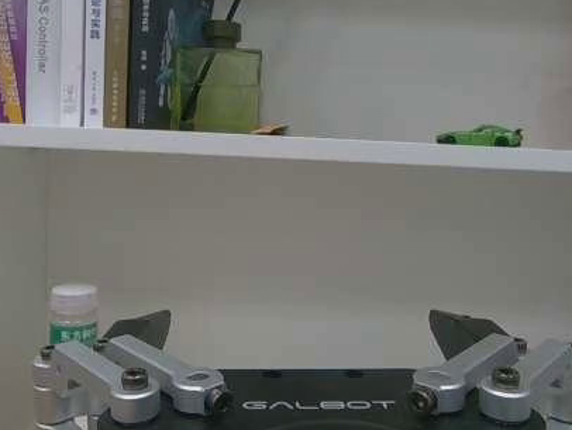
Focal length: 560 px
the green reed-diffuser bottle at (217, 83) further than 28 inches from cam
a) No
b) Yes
a

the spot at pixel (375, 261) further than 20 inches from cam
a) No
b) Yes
b

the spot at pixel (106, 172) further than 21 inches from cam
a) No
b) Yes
b

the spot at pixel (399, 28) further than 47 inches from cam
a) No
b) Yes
a

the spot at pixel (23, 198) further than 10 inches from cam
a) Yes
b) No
a

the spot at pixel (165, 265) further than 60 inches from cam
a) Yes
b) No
b

